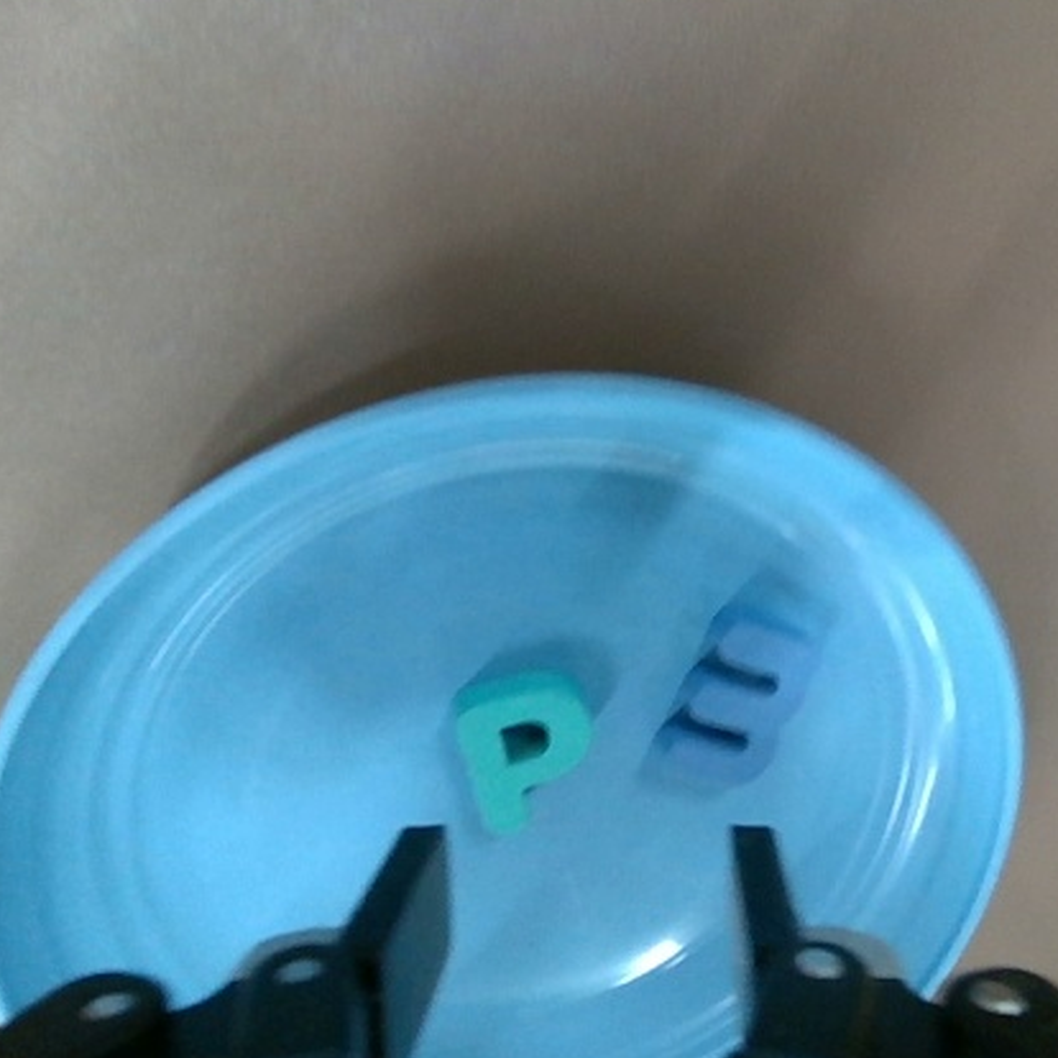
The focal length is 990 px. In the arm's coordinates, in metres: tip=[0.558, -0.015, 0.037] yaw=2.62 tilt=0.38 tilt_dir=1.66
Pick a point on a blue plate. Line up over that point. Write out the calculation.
Blue plate: pixel (218, 747)
Where the gripper would land: (559, 766)
Offset right in the picture ≈ -0.062 m
Offset up in the picture ≈ 0.009 m
Picture right, in the arm's axes = (cos(yaw), sin(yaw)) = (cos(2.62), sin(2.62)) = (-0.867, 0.498)
Picture up, in the arm's axes = (-sin(yaw), cos(yaw)) = (-0.498, -0.867)
Move = offset right · picture right + offset up · picture up = -0.062 · (-0.867, 0.498) + 0.009 · (-0.498, -0.867) = (0.049, -0.039) m
Target = tip + move = (0.558, -0.015) + (0.049, -0.039) = (0.607, -0.054) m
Distance to move = √(0.049² + (-0.039)²) = 0.063 m
Lined up before the move (within 0.02 m)? 0.063 ≥ 0.02, so no
